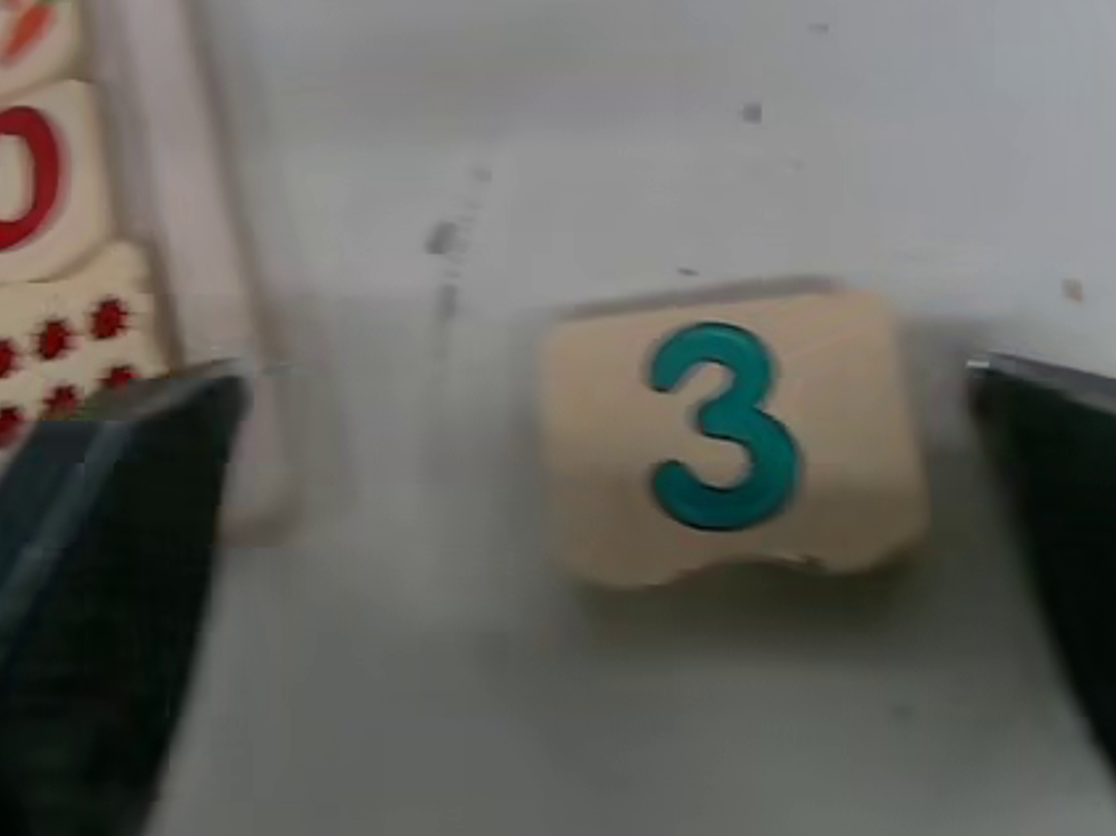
(1) Would tapping the tile @ (739, 429) from the left move it closer to the middle of the image? Return JSON.
Solution: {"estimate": "no"}
(2) The tile @ (739, 429) would end up on which side, right or left, if the picture were turned through 180°? Return JSON.
Solution: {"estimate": "left"}
